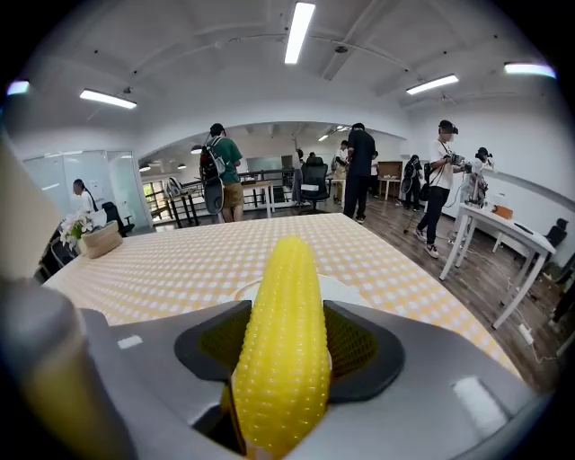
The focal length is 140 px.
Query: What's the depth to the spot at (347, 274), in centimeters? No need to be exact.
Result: 18
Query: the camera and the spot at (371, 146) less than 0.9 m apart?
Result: no
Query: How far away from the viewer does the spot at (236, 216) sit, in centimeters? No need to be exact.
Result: 187
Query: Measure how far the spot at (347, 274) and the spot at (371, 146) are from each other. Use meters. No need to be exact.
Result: 2.41
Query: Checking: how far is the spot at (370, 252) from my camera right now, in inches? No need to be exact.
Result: 9
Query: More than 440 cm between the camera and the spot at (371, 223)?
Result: no
